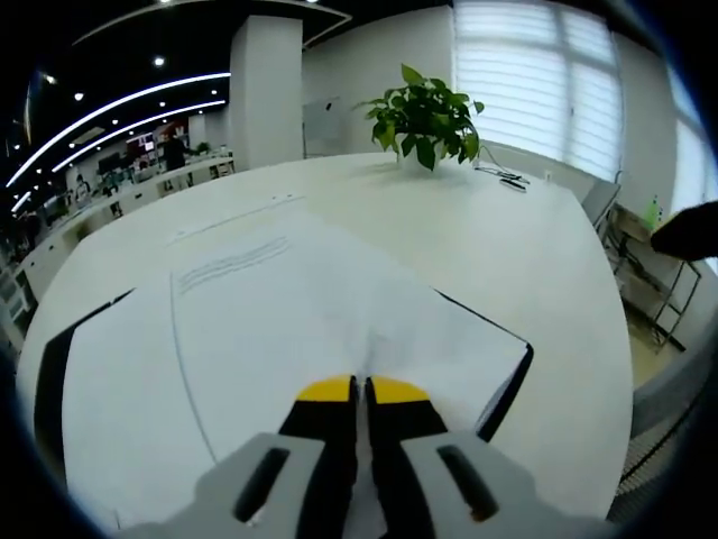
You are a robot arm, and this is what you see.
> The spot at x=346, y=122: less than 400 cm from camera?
Yes.
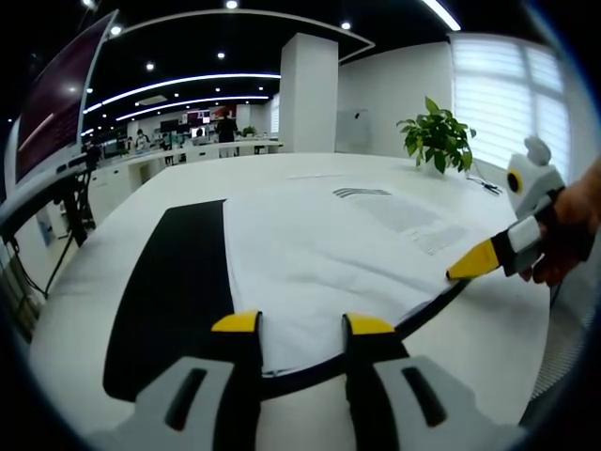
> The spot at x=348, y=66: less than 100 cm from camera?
No.
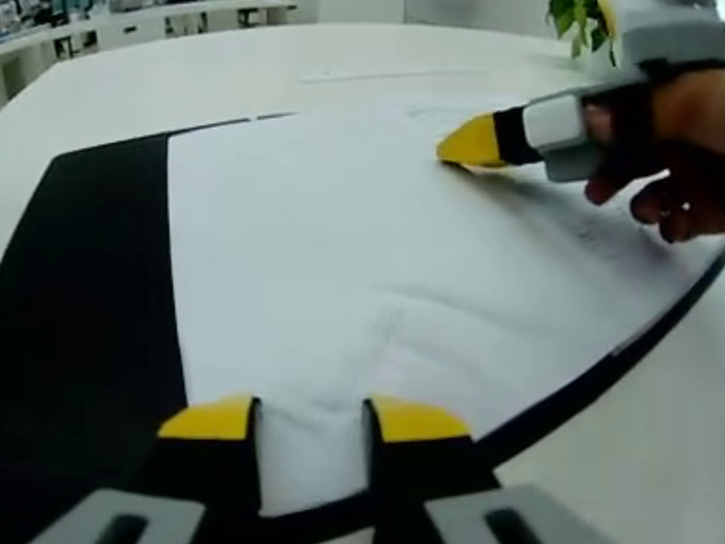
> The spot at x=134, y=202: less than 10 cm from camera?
No.
